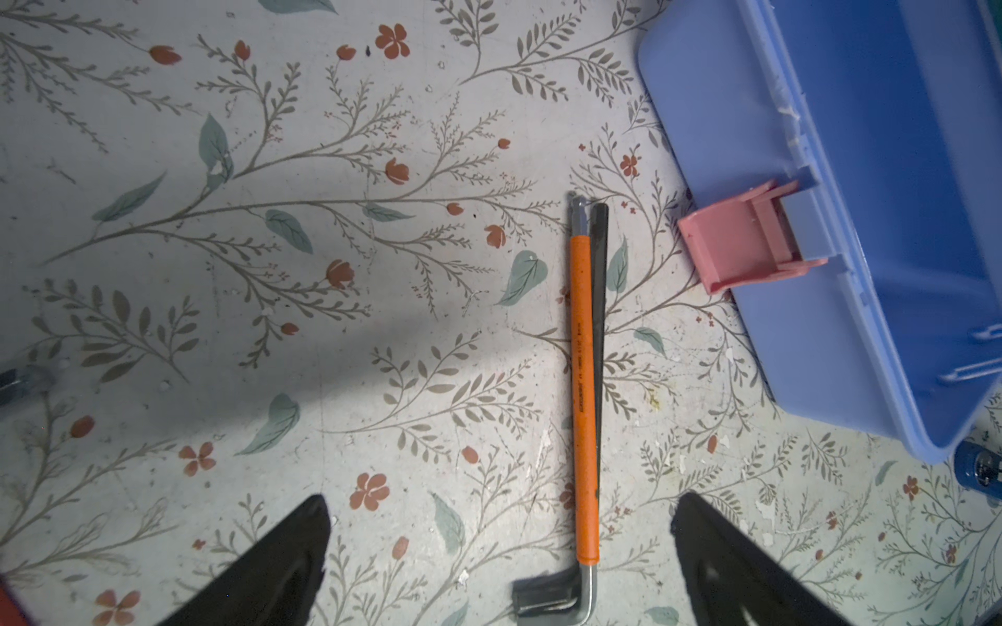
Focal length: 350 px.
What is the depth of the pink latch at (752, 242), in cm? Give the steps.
Real size ≈ 4.6 cm
Edge pixels: (736, 195), (765, 281)
Size in the image = sqrt((765 - 736)^2 + (281 - 195)^2) = 91 px
Depth = focal length * real size / size in the image = 350 * 4.6 / 91 = 17.7 cm
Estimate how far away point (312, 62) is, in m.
0.161
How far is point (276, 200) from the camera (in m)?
0.154
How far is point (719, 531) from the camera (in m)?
0.078
